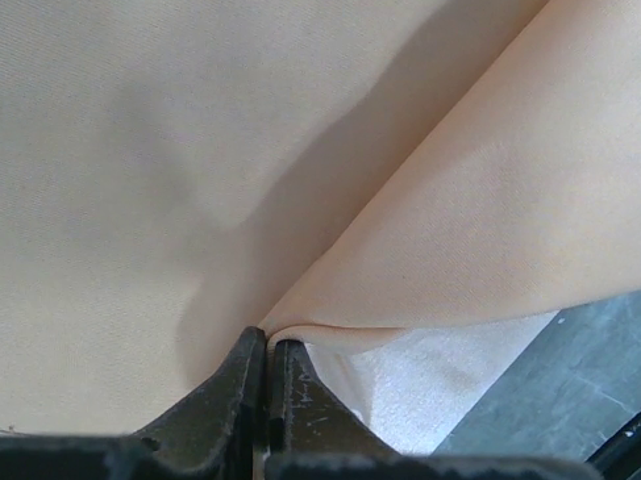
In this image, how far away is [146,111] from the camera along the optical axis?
0.132 m

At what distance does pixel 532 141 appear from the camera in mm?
162

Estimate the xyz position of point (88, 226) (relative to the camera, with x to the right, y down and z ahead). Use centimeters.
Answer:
(-5.9, -0.3, 14.2)

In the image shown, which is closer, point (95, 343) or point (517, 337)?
point (95, 343)

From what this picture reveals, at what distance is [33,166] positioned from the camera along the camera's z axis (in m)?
0.131

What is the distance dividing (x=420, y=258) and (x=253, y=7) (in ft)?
0.261

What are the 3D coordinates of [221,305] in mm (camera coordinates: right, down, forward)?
(-29, 19, 165)

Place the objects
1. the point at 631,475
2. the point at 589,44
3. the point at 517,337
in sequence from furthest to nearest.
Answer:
the point at 631,475
the point at 517,337
the point at 589,44

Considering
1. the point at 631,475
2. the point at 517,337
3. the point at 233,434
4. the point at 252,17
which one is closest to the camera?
the point at 233,434

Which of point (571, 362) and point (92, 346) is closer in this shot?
point (92, 346)

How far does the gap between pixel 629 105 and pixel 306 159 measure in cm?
9.5

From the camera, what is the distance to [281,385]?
0.331 ft

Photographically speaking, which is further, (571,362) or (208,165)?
(571,362)

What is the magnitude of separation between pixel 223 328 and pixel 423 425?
0.094 metres

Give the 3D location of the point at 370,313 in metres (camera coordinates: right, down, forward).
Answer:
(0.014, 0.021, 0.161)

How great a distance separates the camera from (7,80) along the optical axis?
4.78 inches

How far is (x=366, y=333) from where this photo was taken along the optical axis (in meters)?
0.164

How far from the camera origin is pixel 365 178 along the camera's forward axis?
0.157 metres

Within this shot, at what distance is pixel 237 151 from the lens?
0.469 ft

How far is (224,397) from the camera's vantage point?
94mm

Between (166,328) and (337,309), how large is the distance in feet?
0.165

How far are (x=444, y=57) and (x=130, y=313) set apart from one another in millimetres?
108

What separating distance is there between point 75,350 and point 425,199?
0.354 feet
